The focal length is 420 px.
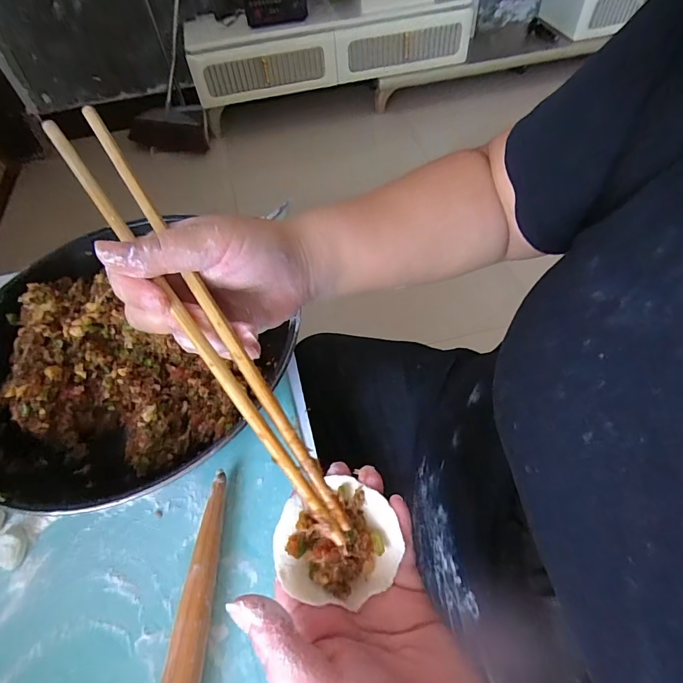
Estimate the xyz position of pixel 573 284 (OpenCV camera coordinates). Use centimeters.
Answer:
(11.4, -2.8, 20.3)

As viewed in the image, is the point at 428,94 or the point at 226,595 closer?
the point at 226,595

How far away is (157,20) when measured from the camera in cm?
169.7

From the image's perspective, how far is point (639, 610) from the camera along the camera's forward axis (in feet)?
0.466

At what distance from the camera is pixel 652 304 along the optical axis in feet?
0.539

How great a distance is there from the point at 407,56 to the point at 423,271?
1.812m

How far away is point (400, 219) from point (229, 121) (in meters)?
1.876

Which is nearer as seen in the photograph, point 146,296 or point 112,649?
point 146,296

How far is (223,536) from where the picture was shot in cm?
35.1

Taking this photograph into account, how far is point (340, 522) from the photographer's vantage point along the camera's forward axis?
0.179 meters

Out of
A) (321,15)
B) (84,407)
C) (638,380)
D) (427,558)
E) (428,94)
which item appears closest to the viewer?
(638,380)

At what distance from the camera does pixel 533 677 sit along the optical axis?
0.731 feet

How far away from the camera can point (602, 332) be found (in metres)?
0.177

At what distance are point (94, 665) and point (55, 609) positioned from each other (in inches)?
2.21

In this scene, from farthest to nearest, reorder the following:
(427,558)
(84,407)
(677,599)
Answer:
(84,407), (427,558), (677,599)

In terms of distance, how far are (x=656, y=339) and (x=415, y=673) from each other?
16.7 cm

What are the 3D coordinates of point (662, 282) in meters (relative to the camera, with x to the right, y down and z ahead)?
(0.126, -0.023, 0.164)

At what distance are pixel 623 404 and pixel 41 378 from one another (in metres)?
0.435

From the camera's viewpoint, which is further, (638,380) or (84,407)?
(84,407)

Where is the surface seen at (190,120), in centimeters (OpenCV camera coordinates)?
(-66.2, -97.1, 182.5)

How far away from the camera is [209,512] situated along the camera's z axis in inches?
13.62

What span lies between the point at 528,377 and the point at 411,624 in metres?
0.129

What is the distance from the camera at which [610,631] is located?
15.2 cm
